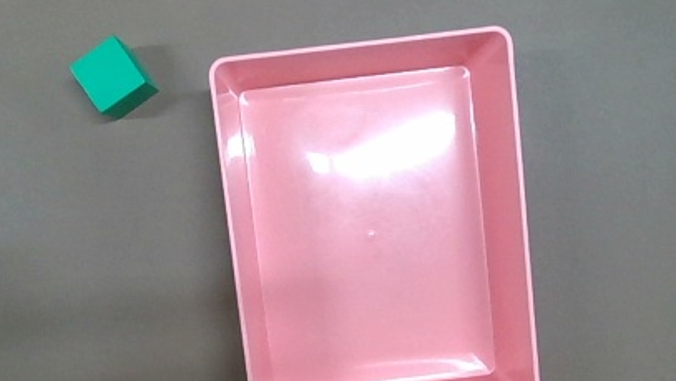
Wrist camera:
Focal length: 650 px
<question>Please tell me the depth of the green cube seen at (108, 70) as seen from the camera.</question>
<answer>Approx. 54.7 centimetres.</answer>
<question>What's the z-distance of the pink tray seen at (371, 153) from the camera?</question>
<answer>Approx. 60.0 centimetres.</answer>
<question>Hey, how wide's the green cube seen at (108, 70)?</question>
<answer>Approx. 5.3 centimetres.</answer>
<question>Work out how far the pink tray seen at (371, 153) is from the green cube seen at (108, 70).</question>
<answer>Approx. 24.3 centimetres.</answer>
